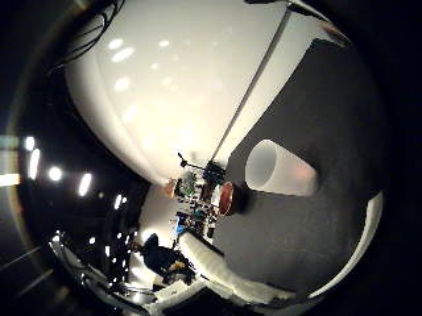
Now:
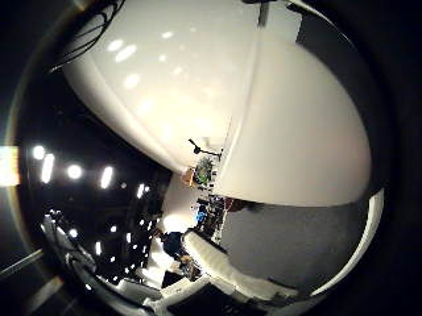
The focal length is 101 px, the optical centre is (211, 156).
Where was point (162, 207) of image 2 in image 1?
[139, 220]
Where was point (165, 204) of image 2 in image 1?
[142, 217]
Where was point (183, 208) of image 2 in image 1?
[162, 222]
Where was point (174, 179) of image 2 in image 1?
[152, 192]
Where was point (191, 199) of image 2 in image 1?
[170, 212]
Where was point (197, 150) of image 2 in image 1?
[183, 163]
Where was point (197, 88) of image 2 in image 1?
[194, 110]
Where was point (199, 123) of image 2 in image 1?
[190, 139]
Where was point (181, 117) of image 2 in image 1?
[173, 132]
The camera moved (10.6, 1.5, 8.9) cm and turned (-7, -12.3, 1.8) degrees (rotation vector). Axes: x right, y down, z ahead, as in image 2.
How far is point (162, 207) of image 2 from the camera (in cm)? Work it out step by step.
Same point in image 1: (139, 220)
Lens distortion: too large to triangulate
Estimated depth ≈ 552.2 cm
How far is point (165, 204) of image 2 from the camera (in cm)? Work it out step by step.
Same point in image 1: (142, 217)
Lens distortion: too large to triangulate
Estimated depth ≈ 560.1 cm
